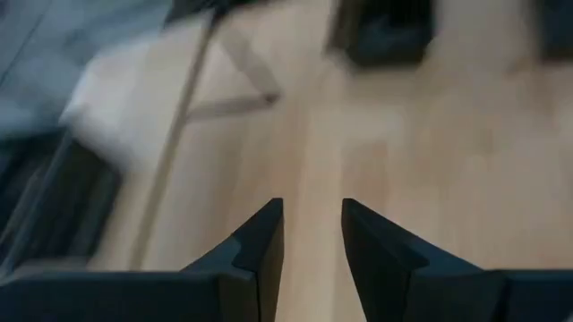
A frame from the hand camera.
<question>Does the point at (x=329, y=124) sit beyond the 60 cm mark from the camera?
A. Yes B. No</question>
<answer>B</answer>
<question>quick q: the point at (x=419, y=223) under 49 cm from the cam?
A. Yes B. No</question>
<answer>A</answer>
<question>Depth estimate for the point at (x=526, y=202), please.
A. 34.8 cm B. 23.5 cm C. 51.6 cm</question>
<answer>B</answer>
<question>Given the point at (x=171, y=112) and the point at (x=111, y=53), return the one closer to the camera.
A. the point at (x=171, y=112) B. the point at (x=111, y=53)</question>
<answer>A</answer>
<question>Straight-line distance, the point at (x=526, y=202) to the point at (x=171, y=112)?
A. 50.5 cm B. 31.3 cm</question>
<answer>B</answer>
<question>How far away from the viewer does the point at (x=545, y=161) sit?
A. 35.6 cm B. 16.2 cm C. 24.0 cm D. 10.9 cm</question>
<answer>C</answer>
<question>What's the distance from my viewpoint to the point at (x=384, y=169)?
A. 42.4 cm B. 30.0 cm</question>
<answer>B</answer>
